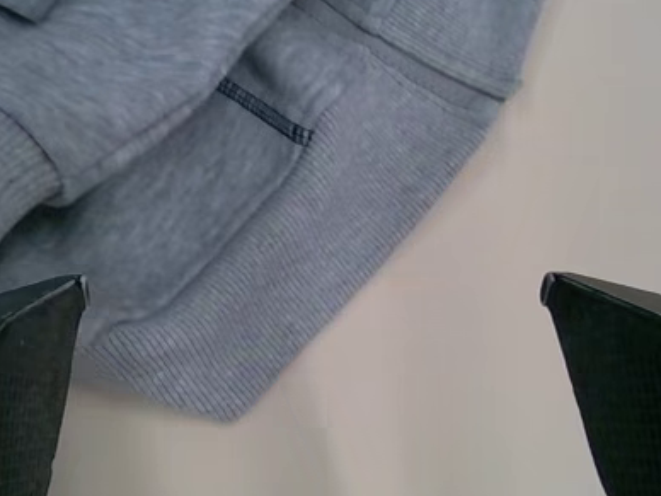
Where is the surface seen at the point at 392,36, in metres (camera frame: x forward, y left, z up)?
(0.232, -0.021, 0.073)

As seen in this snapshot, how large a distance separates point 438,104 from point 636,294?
0.149m

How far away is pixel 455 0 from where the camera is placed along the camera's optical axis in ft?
0.783

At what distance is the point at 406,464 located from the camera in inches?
7.66

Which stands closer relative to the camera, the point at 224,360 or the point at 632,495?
the point at 632,495

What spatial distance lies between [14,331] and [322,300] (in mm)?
133

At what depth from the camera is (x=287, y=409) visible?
196 mm

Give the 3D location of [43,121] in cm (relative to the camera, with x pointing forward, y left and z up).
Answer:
(14.9, 6.6, 2.9)

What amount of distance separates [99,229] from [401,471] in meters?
0.108

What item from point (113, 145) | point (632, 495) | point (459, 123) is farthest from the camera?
point (459, 123)

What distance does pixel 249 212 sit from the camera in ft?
0.653

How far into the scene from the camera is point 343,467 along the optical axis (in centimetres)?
19.3

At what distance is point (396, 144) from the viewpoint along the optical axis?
21.9 centimetres

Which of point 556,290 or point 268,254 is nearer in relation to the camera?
point 556,290

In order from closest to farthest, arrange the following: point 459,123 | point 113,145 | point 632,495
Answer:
point 632,495, point 113,145, point 459,123

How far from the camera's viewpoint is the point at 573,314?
0.098m

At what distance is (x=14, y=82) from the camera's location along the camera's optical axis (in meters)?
0.151

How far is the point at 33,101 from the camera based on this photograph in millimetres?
150

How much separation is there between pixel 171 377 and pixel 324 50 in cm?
11.2

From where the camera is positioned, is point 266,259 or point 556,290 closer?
point 556,290

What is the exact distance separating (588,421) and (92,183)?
0.116m

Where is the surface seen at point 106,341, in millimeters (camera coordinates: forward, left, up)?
(168, 57, -24)
